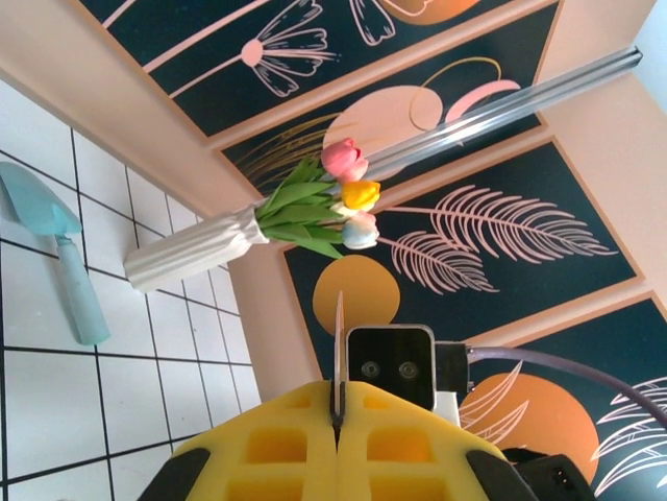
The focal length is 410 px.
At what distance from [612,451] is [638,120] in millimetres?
636

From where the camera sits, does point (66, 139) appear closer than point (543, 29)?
Yes

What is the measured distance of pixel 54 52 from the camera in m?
0.47

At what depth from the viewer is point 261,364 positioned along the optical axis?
2.717 ft

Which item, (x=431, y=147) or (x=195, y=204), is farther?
(x=431, y=147)

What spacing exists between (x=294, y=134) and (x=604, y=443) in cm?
75.1

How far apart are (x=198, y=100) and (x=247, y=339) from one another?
18.22 inches

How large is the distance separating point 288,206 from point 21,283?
0.901 ft

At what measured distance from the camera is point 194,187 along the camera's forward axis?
2.599 feet

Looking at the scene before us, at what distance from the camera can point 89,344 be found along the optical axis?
1.335 feet

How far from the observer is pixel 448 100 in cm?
80.7

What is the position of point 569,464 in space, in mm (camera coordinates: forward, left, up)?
(236, -137, -122)

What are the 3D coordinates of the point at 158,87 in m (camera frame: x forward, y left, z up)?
(0.562, 0.237, 0.227)

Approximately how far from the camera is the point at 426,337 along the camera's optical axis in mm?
202

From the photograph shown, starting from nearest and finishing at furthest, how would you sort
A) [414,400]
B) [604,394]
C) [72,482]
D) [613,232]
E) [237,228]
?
[414,400] < [72,482] < [237,228] < [604,394] < [613,232]

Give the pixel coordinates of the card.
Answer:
(339, 334)

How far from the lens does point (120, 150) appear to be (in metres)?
0.62

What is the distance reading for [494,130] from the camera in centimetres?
87.8
